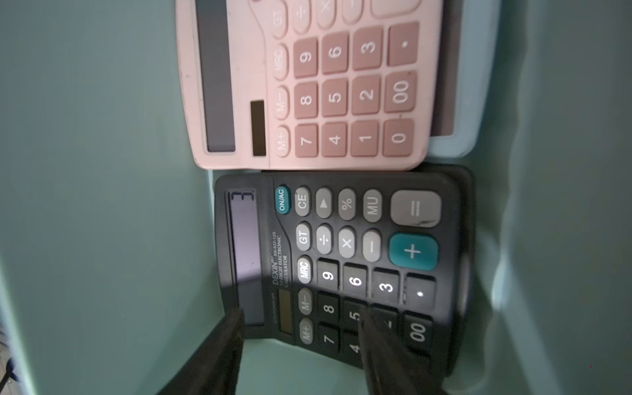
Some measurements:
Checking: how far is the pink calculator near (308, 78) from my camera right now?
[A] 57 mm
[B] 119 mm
B
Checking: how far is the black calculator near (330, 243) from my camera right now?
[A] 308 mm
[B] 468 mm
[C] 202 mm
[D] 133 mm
D
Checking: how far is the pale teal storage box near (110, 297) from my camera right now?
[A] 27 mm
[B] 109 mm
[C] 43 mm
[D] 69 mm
B
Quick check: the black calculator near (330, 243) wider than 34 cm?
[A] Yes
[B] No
B
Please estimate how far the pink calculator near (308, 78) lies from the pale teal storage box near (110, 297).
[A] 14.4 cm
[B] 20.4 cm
A
